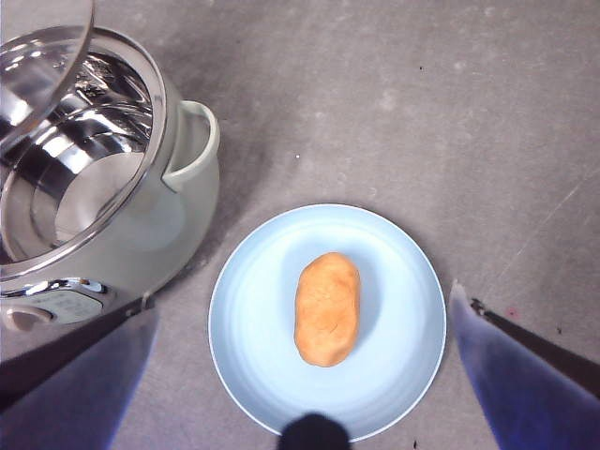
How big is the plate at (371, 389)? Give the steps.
Physical span ≈ 19.9 cm
Edges: (210, 309), (444, 332)
Span in pixels = √((444 − 210)² + (332 − 309)²) = 235 px
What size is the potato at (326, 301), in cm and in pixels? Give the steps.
Physical span ≈ 8.8 cm
Edges: (325, 366), (328, 253)
Span in pixels = √((328 − 325)² + (366 − 253)²) = 113 px
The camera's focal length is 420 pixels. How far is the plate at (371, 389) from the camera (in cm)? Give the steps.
Distance from the camera = focal length × physical span / span in pixels = 420 × 19.9 / 235 = 35.6 cm
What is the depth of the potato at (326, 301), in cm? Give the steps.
Distance from the camera = focal length × physical span / span in pixels = 420 × 8.8 / 113 = 32.7 cm
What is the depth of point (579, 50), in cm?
44.5
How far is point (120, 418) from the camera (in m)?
0.104
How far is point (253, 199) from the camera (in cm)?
43.8
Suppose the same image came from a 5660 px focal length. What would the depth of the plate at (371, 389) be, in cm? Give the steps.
Distance from the camera = focal length × physical span / span in pixels = 5660 × 19.9 / 235 = 479.3 cm
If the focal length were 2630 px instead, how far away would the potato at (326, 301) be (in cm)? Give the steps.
Distance from the camera = focal length × physical span / span in pixels = 2630 × 8.8 / 113 = 204.8 cm
